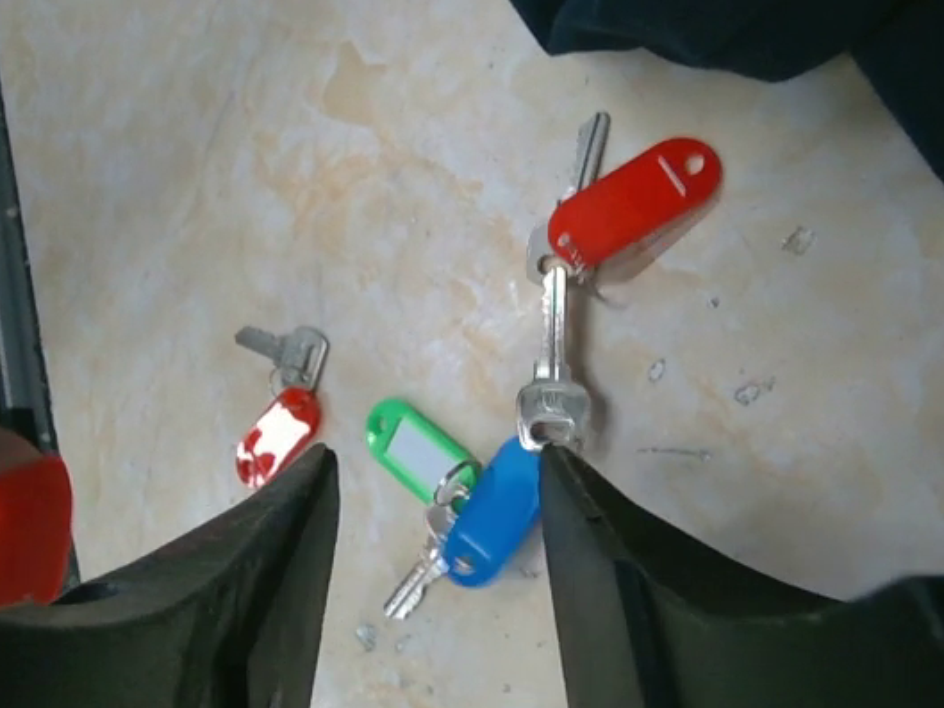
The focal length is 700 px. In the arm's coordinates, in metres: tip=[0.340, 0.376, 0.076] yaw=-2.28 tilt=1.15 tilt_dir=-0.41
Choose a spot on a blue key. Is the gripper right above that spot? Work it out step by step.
Blue key: at (496, 507)
Where the gripper would land: (562, 468)
Gap right in the picture ≈ -0.016 m
Gap up in the picture ≈ -0.011 m
Picture right, in the arm's axes = (cos(yaw), sin(yaw)) = (cos(-2.28), sin(-2.28)) = (-0.651, -0.759)
Picture up, in the arm's axes = (-sin(yaw), cos(yaw)) = (0.759, -0.651)
Move = gap right · picture right + gap up · picture up = -0.016 · (-0.651, -0.759) + (-0.011) · (0.759, -0.651) = (0.002, 0.019) m
Target = tip + move = (0.340, 0.376) + (0.002, 0.019) = (0.342, 0.395) m
Distance to move = √(0.002² + 0.019²) = 0.019 m
Lined up (within 0.02 m)? 0.019 < 0.02, so yes
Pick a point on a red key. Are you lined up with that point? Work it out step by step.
Red key: at (632, 197)
Where the gripper would land: (562, 468)
Gap right in the picture ≈ 0.028 m
Gap up in the picture ≈ 0.072 m
Picture right, in the arm's axes = (cos(yaw), sin(yaw)) = (cos(-2.28), sin(-2.28)) = (-0.651, -0.759)
Picture up, in the arm's axes = (-sin(yaw), cos(yaw)) = (0.759, -0.651)
Move = gap right · picture right + gap up · picture up = 0.028 · (-0.651, -0.759) + 0.072 · (0.759, -0.651) = (0.036, -0.068) m
Target = tip + move = (0.340, 0.376) + (0.036, -0.068) = (0.376, 0.308) m
Distance to move = √(0.036² + (-0.068)²) = 0.077 m
Lined up (within 0.02 m)? 0.077 ≥ 0.02, so no
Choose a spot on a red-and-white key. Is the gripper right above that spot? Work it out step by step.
Red-and-white key: at (275, 437)
Where the gripper would land: (562, 468)
Gap right in the picture ≈ -0.117 m
Gap up in the picture ≈ 0.013 m
Picture right, in the arm's axes = (cos(yaw), sin(yaw)) = (cos(-2.28), sin(-2.28)) = (-0.651, -0.759)
Picture up, in the arm's axes = (-sin(yaw), cos(yaw)) = (0.759, -0.651)
Move = gap right · picture right + gap up · picture up = -0.117 · (-0.651, -0.759) + 0.013 · (0.759, -0.651) = (0.086, 0.080) m
Target = tip + move = (0.340, 0.376) + (0.086, 0.080) = (0.426, 0.456) m
Distance to move = √(0.086² + 0.080²) = 0.117 m
Lined up (within 0.02 m)? 0.117 ≥ 0.02, so no
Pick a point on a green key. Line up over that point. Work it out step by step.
Green key: at (418, 446)
Where the gripper would land: (562, 468)
Gap right in the picture ≈ -0.049 m
Gap up in the picture ≈ 0.008 m
Picture right, in the arm's axes = (cos(yaw), sin(yaw)) = (cos(-2.28), sin(-2.28)) = (-0.651, -0.759)
Picture up, in the arm's axes = (-sin(yaw), cos(yaw)) = (0.759, -0.651)
Move = gap right · picture right + gap up · picture up = -0.049 · (-0.651, -0.759) + 0.008 · (0.759, -0.651) = (0.038, 0.032) m
Target = tip + move = (0.340, 0.376) + (0.038, 0.032) = (0.378, 0.408) m
Distance to move = √(0.038² + 0.032²) = 0.050 m
Lined up before the move (within 0.02 m)? 0.050 ≥ 0.02, so no
